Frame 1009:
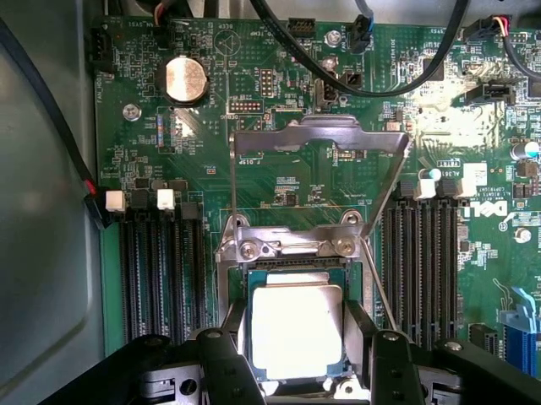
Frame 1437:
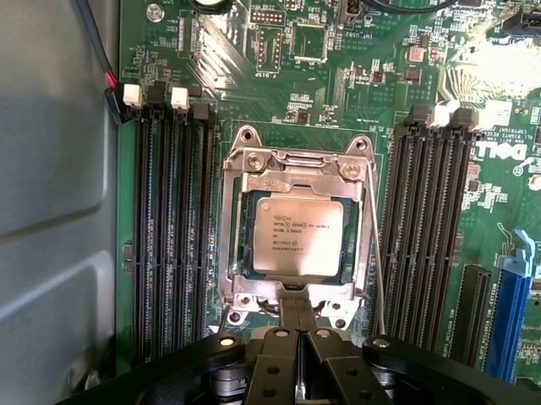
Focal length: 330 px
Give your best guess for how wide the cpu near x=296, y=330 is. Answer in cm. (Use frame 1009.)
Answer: For the cpu near x=296, y=330, the width is 3.9 cm.
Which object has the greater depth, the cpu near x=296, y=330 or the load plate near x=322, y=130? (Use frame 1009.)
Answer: When the cpu near x=296, y=330 and the load plate near x=322, y=130 are compared by camera distance, the farther is the cpu.
